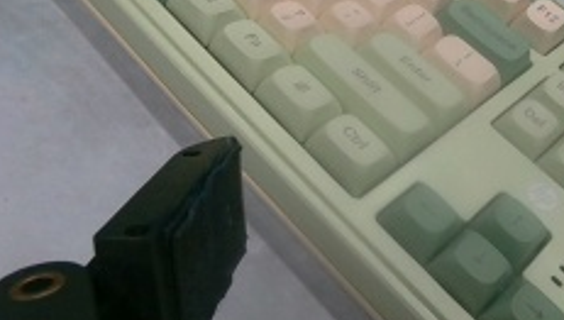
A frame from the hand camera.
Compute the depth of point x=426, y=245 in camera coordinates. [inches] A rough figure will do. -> About 5 inches
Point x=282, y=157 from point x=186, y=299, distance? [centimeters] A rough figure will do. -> About 8 centimeters
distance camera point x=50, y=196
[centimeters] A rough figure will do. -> About 16 centimeters
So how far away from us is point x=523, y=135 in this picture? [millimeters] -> About 163 millimeters
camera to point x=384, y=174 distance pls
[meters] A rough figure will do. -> About 0.15 meters
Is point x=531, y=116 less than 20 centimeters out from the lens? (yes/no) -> Yes
